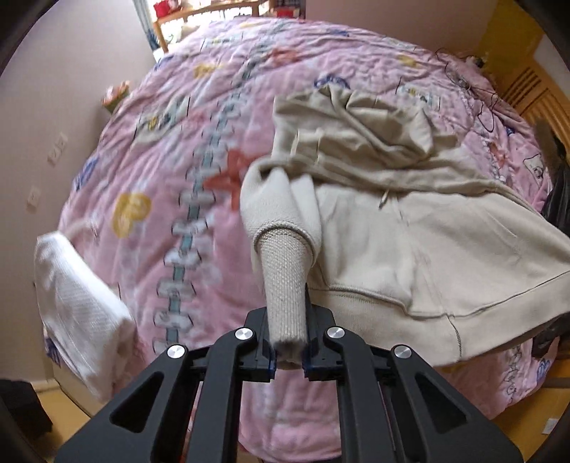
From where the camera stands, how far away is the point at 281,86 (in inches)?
21.45

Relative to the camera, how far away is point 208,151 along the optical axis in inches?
18.36

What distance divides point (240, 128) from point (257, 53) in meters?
0.46

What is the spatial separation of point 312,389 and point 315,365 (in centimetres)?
34.4

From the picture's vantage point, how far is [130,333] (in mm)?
334

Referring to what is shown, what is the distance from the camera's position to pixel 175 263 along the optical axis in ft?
1.27

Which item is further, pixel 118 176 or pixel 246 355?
pixel 118 176

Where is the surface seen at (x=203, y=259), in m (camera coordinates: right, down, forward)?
(-0.154, 0.043, 0.392)

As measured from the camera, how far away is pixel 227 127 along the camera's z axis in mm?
490

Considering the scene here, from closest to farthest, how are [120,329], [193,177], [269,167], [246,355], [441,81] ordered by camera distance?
[246,355]
[269,167]
[120,329]
[193,177]
[441,81]

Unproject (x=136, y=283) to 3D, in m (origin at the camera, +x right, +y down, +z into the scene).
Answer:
(-0.312, 0.099, 0.375)

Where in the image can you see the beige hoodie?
(410,232)

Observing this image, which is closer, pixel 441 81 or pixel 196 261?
pixel 196 261

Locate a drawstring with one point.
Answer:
(384,199)

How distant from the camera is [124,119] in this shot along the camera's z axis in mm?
522

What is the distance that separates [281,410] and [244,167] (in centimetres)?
49.4

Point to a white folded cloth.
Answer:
(78,313)

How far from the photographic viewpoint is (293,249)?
0.10m

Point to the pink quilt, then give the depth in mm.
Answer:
(160, 171), 453 mm

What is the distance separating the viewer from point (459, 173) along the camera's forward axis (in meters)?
0.18

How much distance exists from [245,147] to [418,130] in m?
0.38
